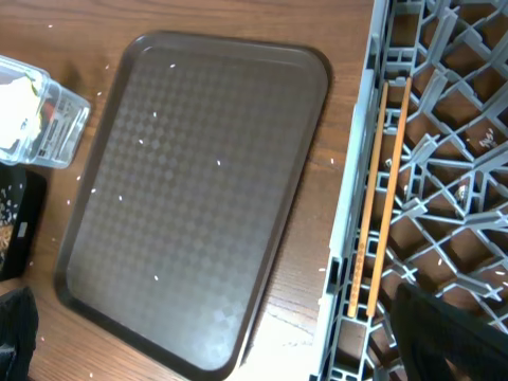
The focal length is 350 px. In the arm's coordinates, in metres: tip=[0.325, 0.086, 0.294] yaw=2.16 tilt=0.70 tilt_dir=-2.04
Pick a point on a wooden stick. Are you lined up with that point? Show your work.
Wooden stick: at (409, 80)
Spot straight below the gripper: (324, 265)
Gap right in the picture ≈ 0.093 m
Gap up in the picture ≈ 0.186 m
Picture right, in the arm's axes = (cos(yaw), sin(yaw)) = (cos(2.16), sin(2.16)) = (-0.556, 0.831)
Picture up, in the arm's axes = (-sin(yaw), cos(yaw)) = (-0.831, -0.556)
Move = gap right × picture right + gap up × picture up = 0.093 × (-0.556, 0.831) + 0.186 × (-0.831, -0.556) = (-0.206, -0.026) m
Goal = tip + move = (0.325, 0.086) + (-0.206, -0.026) = (0.119, 0.060) m
Distance to move = √((-0.206)² + (-0.026)²) = 0.208 m
Lined up (within 0.02 m)? 0.208 ≥ 0.02, so no
